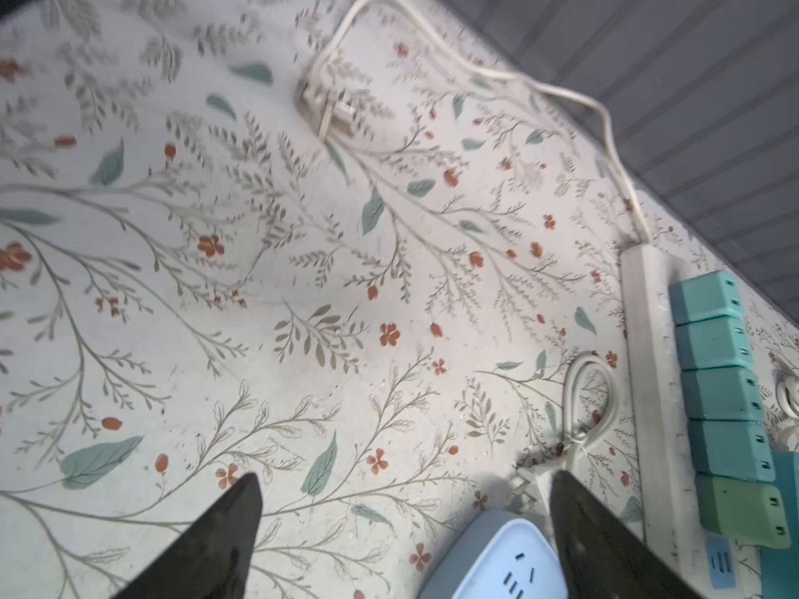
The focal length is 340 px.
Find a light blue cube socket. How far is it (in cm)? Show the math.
Pixel: (705, 296)
Endpoints: (703, 275), (707, 319)
Span in the image = sqrt((707 - 703)**2 + (319 - 275)**2) = 44 px
Actual span ~ 4.0 cm
Distance = focal length * actual span / span in the image = 340 * 4.0 / 44 = 30.9 cm
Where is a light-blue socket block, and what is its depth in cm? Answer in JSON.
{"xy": [729, 444], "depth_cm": 28.0}
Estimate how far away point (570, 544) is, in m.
0.082
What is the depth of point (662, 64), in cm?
36.8
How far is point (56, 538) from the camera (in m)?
0.155
